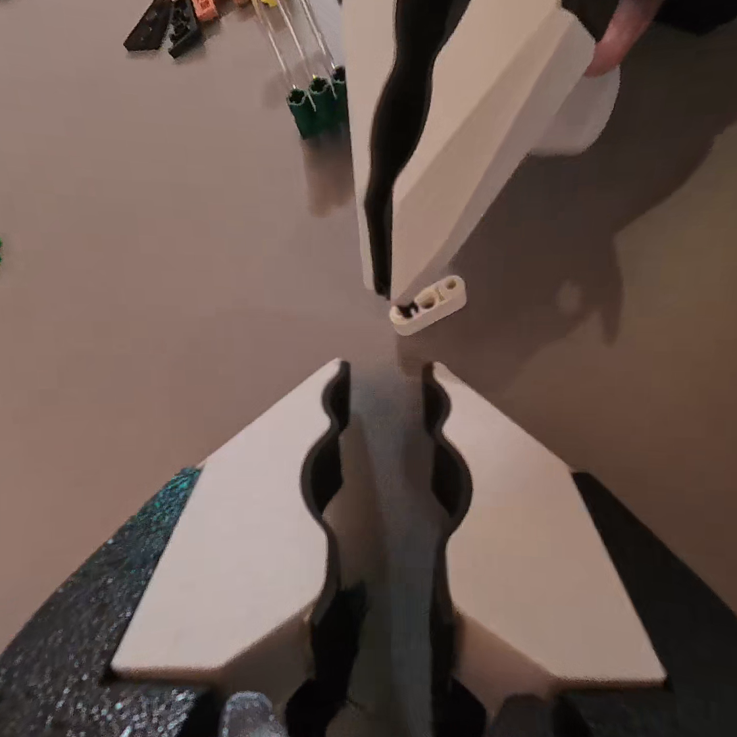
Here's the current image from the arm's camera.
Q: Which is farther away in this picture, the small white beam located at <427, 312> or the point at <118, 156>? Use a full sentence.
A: When the small white beam located at <427, 312> and the point at <118, 156> are compared by camera distance, the farther is the point at <118, 156>.
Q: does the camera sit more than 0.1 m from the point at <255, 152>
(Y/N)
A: Y
